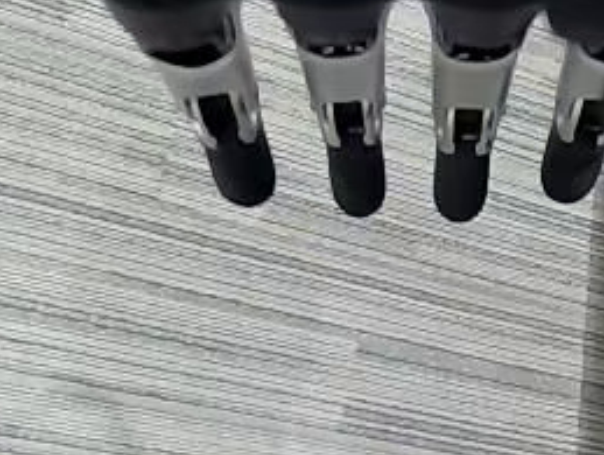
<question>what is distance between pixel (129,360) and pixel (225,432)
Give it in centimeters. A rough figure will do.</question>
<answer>10 centimeters</answer>
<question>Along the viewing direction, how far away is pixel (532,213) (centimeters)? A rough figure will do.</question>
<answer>73 centimeters</answer>
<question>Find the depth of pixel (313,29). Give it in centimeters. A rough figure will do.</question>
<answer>12 centimeters</answer>
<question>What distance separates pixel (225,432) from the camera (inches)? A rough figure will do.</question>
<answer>24 inches</answer>
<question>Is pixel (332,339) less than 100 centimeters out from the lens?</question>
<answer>yes</answer>
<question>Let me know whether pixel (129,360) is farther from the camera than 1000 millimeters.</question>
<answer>no</answer>
